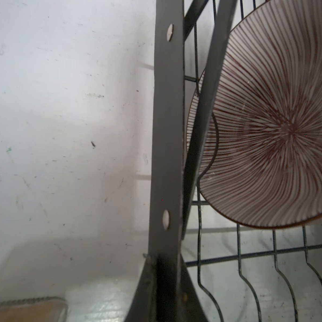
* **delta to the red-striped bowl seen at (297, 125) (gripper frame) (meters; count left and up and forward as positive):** (-0.087, 0.052, 0.051)
